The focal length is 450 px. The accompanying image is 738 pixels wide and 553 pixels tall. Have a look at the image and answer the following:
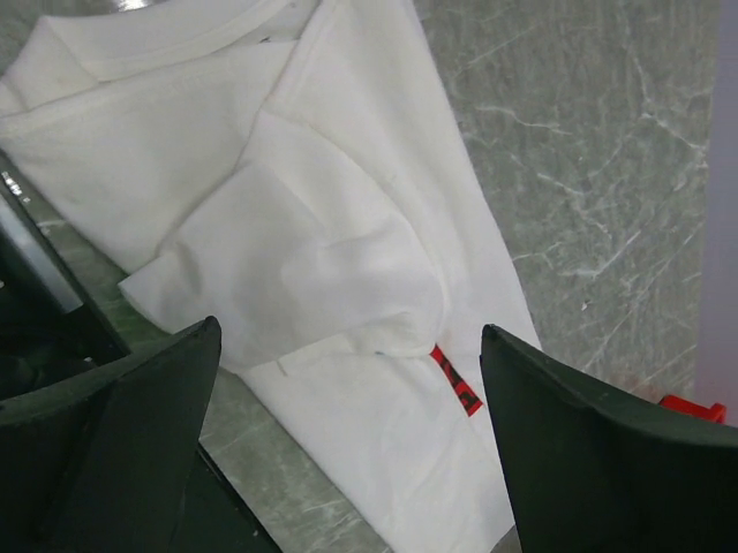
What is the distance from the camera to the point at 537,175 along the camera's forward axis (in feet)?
1.392

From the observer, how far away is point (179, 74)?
24.3 cm

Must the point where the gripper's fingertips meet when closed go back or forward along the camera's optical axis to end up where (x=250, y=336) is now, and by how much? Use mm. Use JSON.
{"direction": "forward", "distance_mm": 143}

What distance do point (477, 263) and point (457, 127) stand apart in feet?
0.400

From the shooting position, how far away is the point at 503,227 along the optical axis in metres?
0.417

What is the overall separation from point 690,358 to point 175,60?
888mm

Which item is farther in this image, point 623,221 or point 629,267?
point 629,267

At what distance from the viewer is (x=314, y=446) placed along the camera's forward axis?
1.191ft

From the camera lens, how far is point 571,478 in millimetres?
83

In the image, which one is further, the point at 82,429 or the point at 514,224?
the point at 514,224

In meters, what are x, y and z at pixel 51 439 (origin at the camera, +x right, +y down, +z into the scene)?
(-0.050, 0.025, 0.070)

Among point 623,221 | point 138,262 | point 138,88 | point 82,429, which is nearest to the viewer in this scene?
point 82,429

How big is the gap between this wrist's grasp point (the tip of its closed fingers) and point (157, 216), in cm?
16.5

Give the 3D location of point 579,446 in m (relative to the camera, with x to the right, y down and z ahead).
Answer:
(0.038, 0.030, 0.080)

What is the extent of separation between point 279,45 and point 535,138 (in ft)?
0.819

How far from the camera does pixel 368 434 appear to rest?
1.291 ft

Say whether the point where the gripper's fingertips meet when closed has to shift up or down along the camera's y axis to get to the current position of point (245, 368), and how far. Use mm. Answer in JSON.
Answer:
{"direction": "down", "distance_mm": 41}

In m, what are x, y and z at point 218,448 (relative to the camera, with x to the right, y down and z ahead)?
(-0.105, 0.120, 0.318)

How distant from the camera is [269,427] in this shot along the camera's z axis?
337mm

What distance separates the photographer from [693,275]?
26.91 inches

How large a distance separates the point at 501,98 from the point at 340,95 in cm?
15.2

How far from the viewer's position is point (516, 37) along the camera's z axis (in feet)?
1.192

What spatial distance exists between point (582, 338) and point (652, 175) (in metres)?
0.213

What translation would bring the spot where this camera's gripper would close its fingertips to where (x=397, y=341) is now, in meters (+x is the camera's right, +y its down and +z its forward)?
(0.029, 0.031, 0.206)

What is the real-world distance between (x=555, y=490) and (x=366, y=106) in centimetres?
27.3

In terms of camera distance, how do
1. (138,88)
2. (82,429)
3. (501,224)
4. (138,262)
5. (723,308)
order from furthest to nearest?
(723,308) → (501,224) → (138,262) → (138,88) → (82,429)
